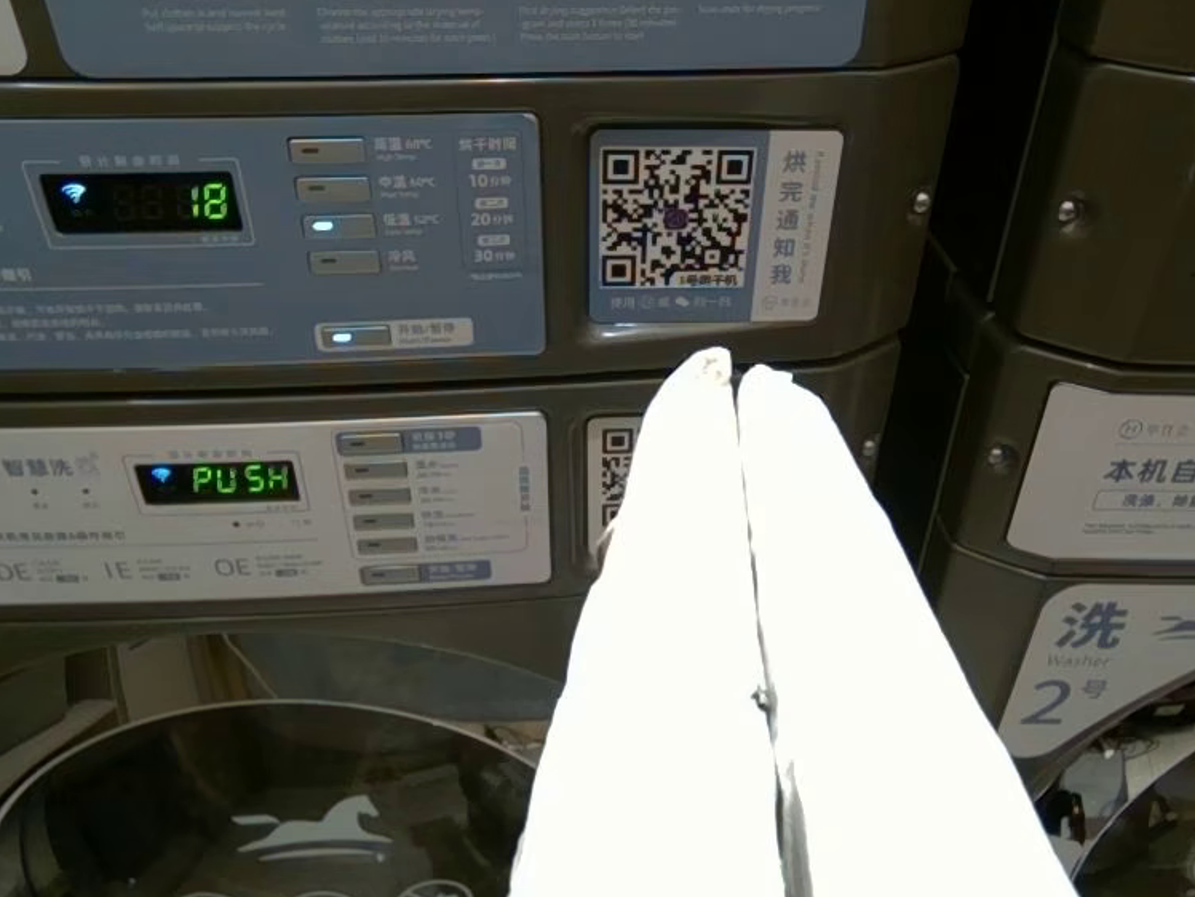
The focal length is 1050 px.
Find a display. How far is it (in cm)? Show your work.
Position in the image: (101, 202)
Endpoints: (47, 204), (237, 200)
Size in the image = √((237 − 47)² + (204 − 200)²) = 190 px
Real size ≈ 6.8 cm
Distance from the camera = focal length × real size ÷ size in the image = 1050 × 6.8 ÷ 190 = 37.6 cm
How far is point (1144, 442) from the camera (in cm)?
50.3
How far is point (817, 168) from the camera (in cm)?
41.4
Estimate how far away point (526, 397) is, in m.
0.458
